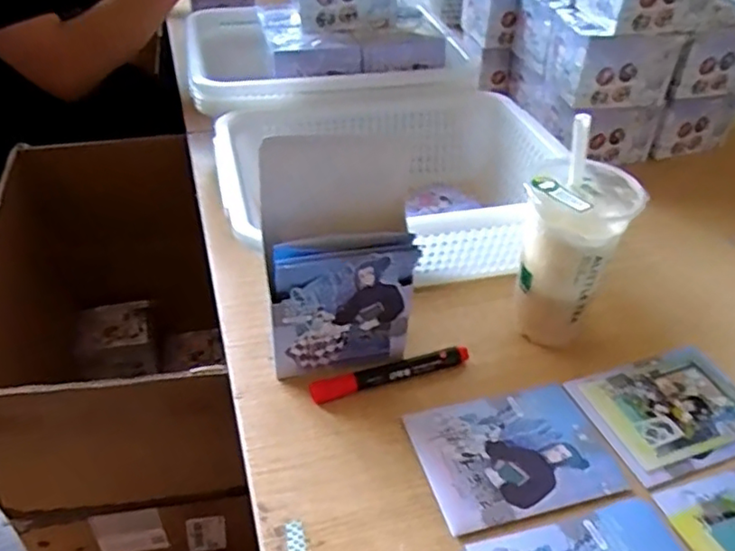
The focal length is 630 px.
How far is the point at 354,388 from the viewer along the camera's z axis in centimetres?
53.4

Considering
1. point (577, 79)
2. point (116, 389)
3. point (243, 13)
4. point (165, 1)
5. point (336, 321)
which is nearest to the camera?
point (336, 321)

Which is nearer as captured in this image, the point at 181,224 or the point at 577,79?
the point at 577,79

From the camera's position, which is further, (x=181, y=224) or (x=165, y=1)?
(x=181, y=224)

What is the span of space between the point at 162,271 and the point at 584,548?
924 mm

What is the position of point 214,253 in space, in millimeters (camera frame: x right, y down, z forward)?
(-164, -24, 680)

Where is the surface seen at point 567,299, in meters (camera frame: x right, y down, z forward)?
(0.170, 0.020, 0.537)

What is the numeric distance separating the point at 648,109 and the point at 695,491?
0.508 metres

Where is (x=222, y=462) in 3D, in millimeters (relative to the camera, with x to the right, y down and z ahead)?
(-156, 202, 682)

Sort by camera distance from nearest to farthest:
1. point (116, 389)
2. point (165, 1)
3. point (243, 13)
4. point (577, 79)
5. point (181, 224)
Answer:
point (116, 389) → point (577, 79) → point (243, 13) → point (165, 1) → point (181, 224)

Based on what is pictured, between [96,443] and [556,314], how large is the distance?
0.467 m

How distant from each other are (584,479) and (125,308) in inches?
35.64

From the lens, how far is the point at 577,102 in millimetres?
767

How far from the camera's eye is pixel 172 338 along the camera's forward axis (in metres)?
1.208

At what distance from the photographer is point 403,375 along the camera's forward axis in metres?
0.542

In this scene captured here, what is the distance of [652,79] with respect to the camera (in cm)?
75.5

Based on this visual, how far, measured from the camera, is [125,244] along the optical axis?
1130 mm

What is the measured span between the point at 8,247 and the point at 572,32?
93.1cm

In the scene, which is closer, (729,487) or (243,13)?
(729,487)

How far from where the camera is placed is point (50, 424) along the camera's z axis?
610 mm

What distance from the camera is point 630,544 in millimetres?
430

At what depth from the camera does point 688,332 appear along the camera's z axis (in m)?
0.629

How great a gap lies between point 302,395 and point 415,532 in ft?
0.497
